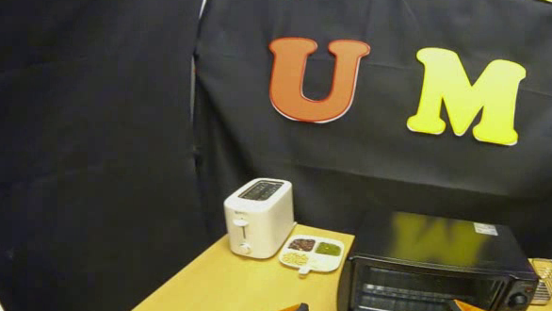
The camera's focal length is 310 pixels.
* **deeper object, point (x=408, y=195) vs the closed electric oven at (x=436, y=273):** Point (x=408, y=195)
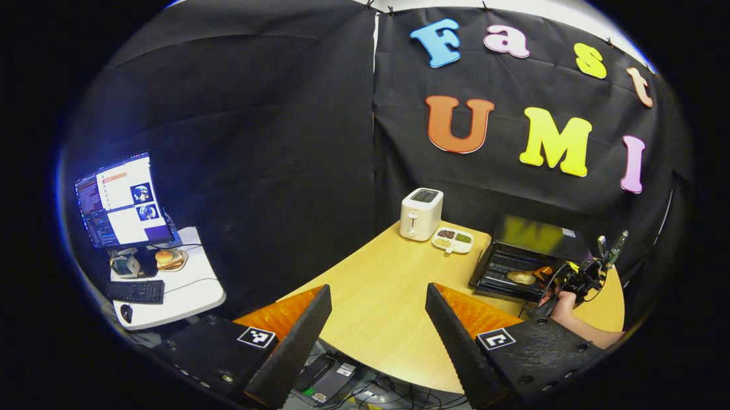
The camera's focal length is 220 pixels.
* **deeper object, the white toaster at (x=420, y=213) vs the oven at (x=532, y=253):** The white toaster
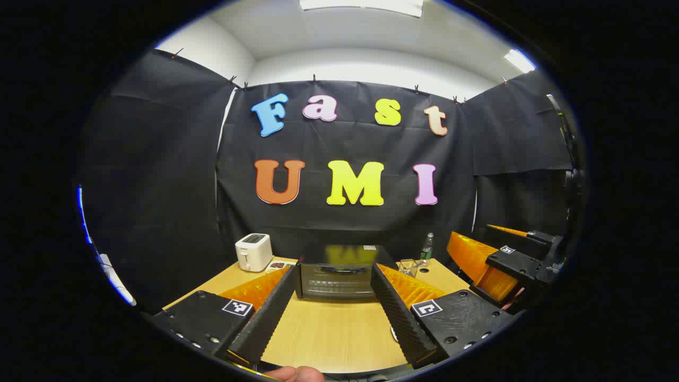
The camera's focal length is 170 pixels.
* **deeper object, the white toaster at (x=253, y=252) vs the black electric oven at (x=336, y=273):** The white toaster
